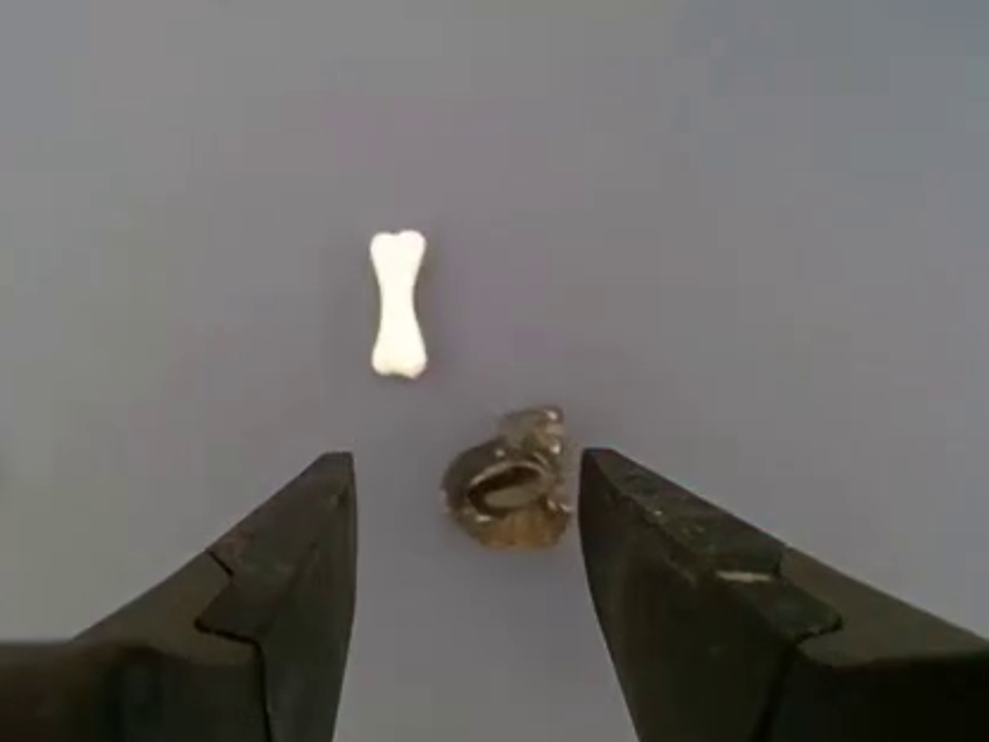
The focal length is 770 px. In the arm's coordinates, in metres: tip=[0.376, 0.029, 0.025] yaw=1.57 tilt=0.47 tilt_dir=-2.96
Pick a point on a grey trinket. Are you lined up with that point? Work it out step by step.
Grey trinket: pixel (507, 479)
Where the gripper would land: (467, 493)
Offset right in the image ≈ 0.007 m
Offset up in the image ≈ 0.002 m
Image right, in the arm's axes = (cos(yaw), sin(yaw)) = (cos(1.57), sin(1.57)) = (0.001, 1.000)
Image up, in the arm's axes = (-sin(yaw), cos(yaw)) = (-1.000, 0.001)
Move = offset right × image right + offset up × image up = 0.007 × (0.001, 1.000) + 0.002 × (-1.000, 0.001) = (-0.002, 0.007) m
New position = tip + move = (0.376, 0.029) + (-0.002, 0.007) = (0.374, 0.036) m
Length of the move = √((-0.002)² + 0.007²) = 0.007 m
Lined up (within 0.02 m)? 0.007 < 0.02, so yes
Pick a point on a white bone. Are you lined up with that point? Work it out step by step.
White bone: pixel (395, 300)
Where the gripper would land: (467, 493)
Offset right in the image ≈ -0.011 m
Offset up in the image ≈ 0.032 m
Image right, in the arm's axes = (cos(yaw), sin(yaw)) = (cos(1.57), sin(1.57)) = (0.001, 1.000)
Image up, in the arm's axes = (-sin(yaw), cos(yaw)) = (-1.000, 0.001)
Move = offset right × image right + offset up × image up = -0.011 × (0.001, 1.000) + 0.032 × (-1.000, 0.001) = (-0.032, -0.011) m
New position = tip + move = (0.376, 0.029) + (-0.032, -0.011) = (0.344, 0.018) m
Length of the move = √((-0.032)² + (-0.011)²) = 0.034 m
Lined up (within 0.02 m)? 0.034 ≥ 0.02, so no
